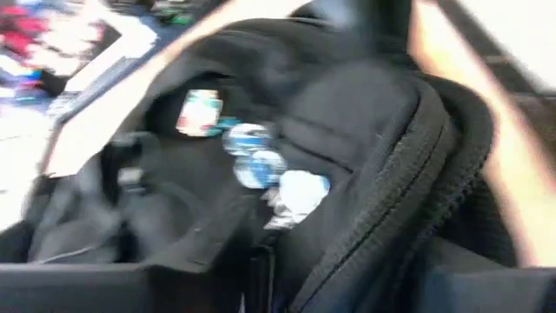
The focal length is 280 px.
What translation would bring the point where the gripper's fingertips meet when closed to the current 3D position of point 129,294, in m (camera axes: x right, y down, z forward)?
(-0.029, -0.002, -0.075)

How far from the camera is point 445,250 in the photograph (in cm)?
6.4

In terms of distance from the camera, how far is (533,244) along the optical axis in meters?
0.158

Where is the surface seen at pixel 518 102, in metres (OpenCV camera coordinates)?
(0.164, -0.039, 0.191)

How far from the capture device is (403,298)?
60 millimetres

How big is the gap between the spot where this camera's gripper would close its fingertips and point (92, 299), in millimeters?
82

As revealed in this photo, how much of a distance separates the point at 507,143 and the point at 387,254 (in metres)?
0.175

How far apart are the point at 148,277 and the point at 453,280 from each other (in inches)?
1.85

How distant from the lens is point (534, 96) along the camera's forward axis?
0.613 ft

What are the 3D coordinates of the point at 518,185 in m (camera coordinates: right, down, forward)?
(0.148, 0.017, 0.172)

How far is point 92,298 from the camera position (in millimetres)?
35

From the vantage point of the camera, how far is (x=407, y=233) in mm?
72

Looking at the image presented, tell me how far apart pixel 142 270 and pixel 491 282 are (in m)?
0.046

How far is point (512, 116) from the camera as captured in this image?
0.621 feet

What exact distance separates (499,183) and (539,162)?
0.025 meters

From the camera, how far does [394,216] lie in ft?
0.243

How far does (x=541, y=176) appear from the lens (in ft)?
0.551

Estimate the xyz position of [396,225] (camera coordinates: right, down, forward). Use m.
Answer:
(0.031, 0.018, 0.074)
